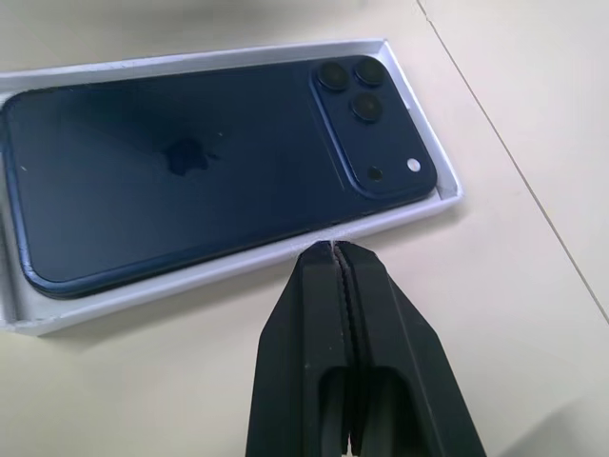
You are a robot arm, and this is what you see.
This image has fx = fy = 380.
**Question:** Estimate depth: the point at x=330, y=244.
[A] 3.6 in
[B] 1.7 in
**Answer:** A

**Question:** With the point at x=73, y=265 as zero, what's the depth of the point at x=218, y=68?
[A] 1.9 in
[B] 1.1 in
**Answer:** A

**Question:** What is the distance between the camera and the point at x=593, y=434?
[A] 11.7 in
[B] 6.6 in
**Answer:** B

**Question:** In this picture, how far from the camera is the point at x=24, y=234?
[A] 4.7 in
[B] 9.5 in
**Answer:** A

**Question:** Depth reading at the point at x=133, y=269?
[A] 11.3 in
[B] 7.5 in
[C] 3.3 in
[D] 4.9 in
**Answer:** D

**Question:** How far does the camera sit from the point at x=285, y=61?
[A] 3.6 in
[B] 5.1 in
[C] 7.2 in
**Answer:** C

